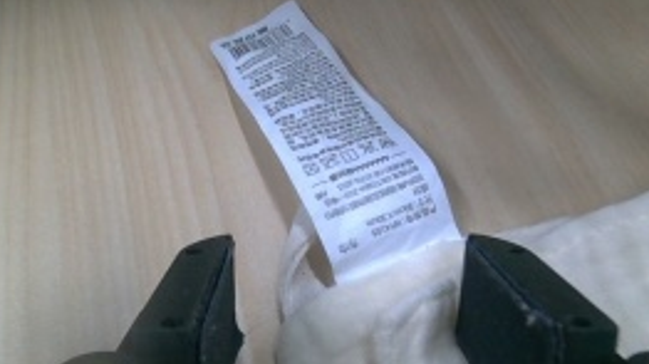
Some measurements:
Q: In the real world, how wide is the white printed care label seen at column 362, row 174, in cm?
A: ~2.9 cm
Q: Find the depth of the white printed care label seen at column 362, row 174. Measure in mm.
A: ~126 mm
